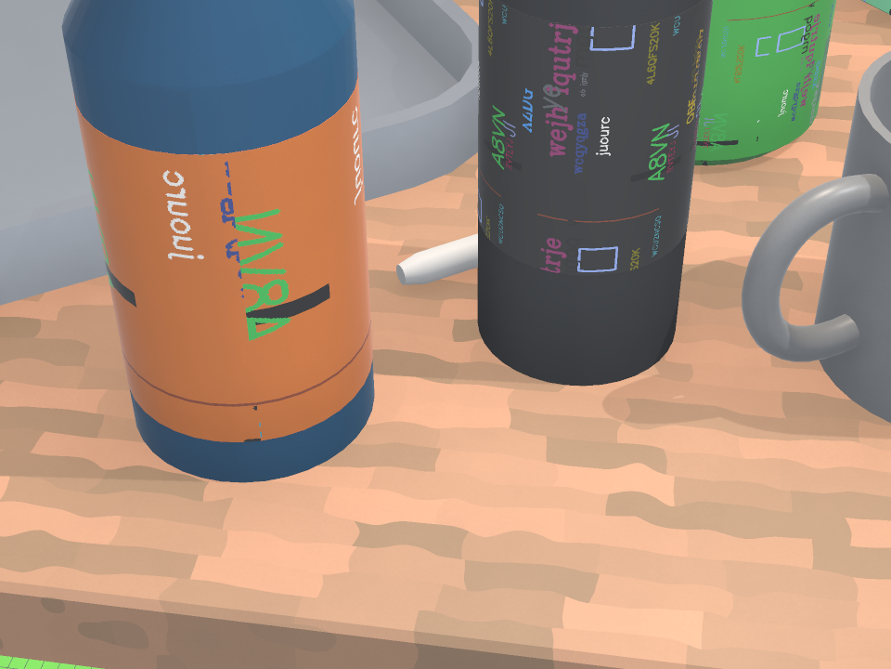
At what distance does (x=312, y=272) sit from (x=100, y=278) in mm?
130

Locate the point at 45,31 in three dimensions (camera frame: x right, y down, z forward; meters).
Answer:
(-0.158, -0.120, 0.601)

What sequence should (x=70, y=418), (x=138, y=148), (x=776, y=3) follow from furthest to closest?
(x=776, y=3) > (x=70, y=418) > (x=138, y=148)

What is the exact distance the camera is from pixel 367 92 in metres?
0.562

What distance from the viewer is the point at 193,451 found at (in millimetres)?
406

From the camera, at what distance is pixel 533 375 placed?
0.442 metres

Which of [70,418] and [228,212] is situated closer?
[228,212]

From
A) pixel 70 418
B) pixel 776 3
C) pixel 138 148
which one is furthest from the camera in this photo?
pixel 776 3

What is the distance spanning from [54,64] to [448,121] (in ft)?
0.550

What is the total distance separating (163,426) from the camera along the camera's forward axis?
407 mm

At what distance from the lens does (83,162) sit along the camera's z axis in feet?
1.731

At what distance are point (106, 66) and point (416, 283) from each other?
157 millimetres

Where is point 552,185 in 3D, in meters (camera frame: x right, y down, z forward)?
(0.028, -0.039, 0.398)

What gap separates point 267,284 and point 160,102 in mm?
55

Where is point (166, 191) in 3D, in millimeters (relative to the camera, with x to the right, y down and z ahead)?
(-64, -33, 352)

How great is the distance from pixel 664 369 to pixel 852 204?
0.269ft

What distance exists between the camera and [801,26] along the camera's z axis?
497 millimetres

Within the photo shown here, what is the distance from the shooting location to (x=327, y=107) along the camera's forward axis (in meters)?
0.354

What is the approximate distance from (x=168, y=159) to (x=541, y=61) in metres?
0.096

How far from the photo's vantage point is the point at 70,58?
350mm

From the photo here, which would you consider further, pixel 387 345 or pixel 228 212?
pixel 387 345

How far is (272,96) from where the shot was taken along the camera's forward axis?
1.115ft

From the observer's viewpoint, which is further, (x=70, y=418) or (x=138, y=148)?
(x=70, y=418)
